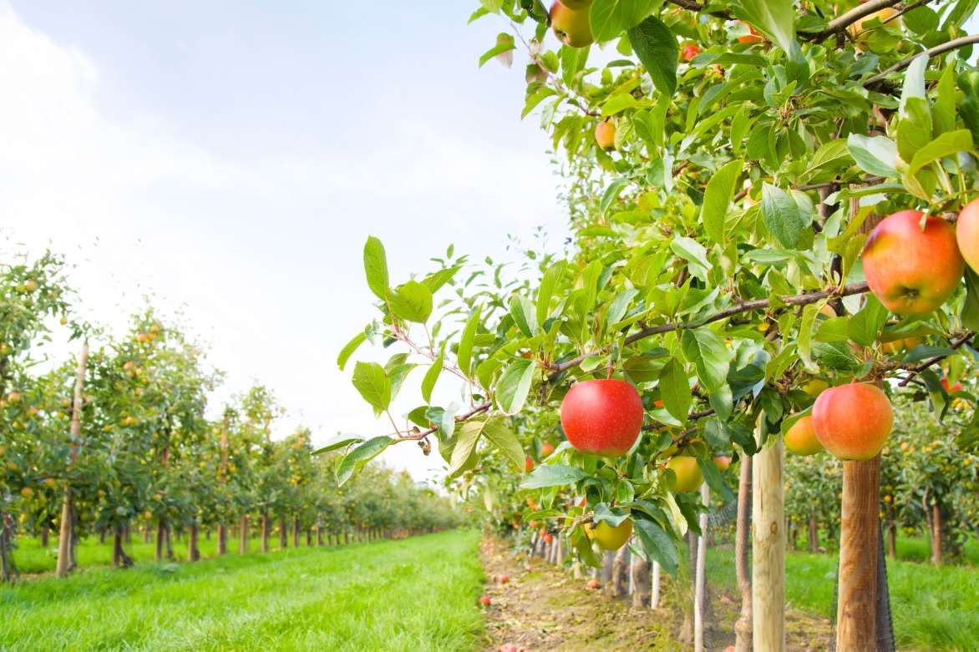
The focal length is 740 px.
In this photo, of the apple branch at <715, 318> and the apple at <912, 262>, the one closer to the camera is the apple.
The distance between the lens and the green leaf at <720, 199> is 69 cm.
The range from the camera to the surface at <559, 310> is 71 cm.
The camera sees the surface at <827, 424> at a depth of 77 cm.
